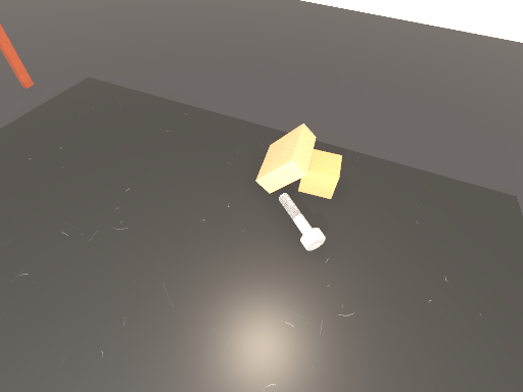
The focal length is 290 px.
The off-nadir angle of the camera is 41 deg.
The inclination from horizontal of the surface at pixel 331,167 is 0 deg.
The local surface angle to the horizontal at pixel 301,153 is 40 deg.
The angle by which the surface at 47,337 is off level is 0 deg.
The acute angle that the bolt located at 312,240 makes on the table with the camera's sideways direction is 63 deg.
